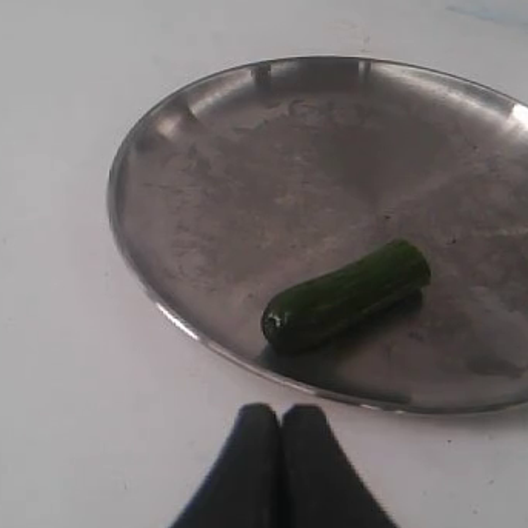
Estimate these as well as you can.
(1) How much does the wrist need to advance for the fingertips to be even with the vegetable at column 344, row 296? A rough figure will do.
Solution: About 19 cm.
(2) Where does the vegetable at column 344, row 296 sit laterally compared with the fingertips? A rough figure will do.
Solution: Right by 3 cm.
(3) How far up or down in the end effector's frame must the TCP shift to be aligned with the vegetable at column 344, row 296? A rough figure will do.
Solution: Down by 5 cm.
